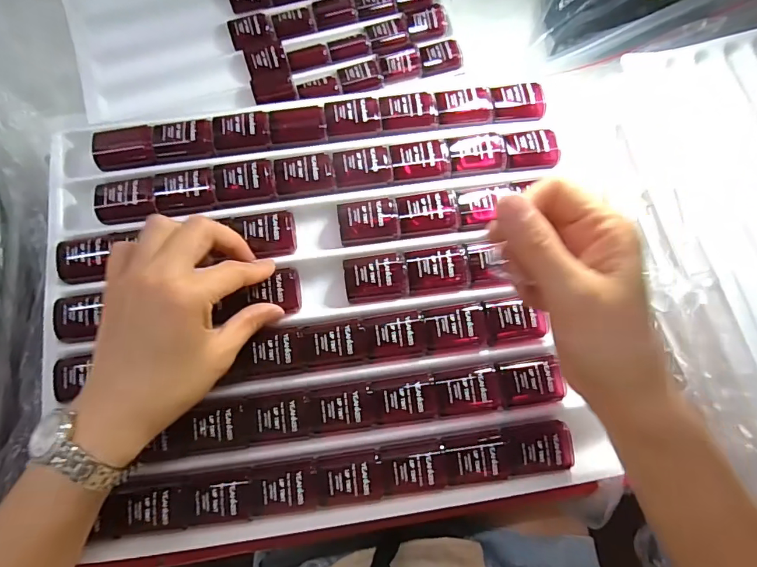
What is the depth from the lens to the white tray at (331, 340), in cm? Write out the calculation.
Edges: (53, 186), (619, 186)
Physical size parallel to the image plane ≈ 38.9 cm
Size in the image = 619 - 53 = 566 px
Focal length ≈ 440 px
Distance from the camera = focal length · physical size / size in the image = 440 · 38.9 / 566 = 30.2 cm
